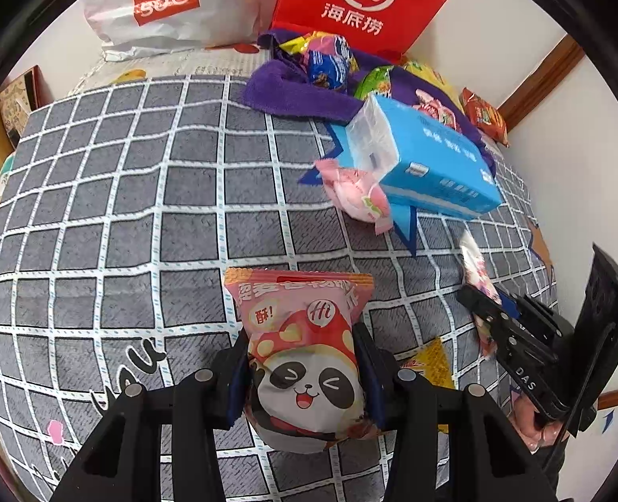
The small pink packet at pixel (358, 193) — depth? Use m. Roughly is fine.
It's 0.16 m away.
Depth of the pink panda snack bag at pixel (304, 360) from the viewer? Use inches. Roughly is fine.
I'd say 3 in.
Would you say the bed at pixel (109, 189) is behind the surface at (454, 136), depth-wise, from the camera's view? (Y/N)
N.
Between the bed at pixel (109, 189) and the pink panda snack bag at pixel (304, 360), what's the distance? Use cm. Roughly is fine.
Best guess: 17 cm.
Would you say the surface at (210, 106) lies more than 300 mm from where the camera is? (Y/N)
N.
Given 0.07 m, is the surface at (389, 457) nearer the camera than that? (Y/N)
N.
